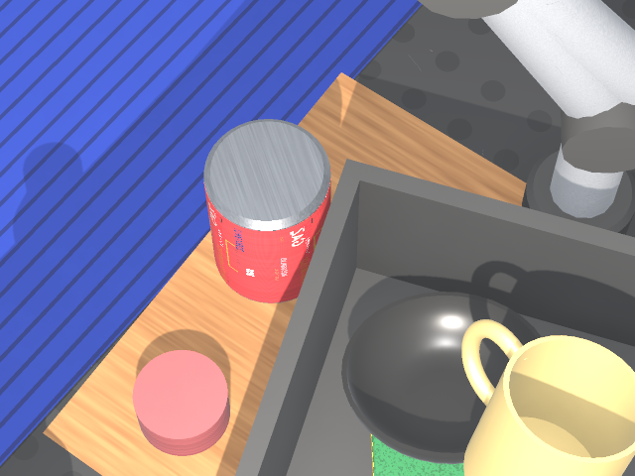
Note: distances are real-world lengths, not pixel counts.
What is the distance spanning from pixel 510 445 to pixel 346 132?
32.2cm

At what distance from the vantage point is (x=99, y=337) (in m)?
1.752

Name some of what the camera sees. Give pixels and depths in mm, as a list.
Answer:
- mug (554,404): 893 mm
- cylinder (182,403): 962 mm

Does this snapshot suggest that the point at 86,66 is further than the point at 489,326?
Yes

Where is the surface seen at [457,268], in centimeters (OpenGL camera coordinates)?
(8.5, -1.8, -98.7)

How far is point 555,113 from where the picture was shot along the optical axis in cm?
108.5

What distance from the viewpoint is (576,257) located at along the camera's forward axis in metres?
0.927

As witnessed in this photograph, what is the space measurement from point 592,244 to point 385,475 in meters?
0.180

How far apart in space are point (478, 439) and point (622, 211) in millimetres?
225

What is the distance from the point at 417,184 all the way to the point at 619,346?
18.2 cm

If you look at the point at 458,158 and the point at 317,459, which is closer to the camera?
the point at 317,459

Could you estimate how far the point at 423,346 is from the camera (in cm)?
98.0

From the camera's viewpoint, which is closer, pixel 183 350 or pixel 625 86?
pixel 625 86

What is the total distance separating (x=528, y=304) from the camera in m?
1.001

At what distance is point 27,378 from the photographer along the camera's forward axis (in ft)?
5.681

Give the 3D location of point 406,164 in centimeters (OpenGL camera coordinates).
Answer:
(5.8, 4.9, -106.8)

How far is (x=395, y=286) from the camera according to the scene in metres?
1.025

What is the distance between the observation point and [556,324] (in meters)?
1.013
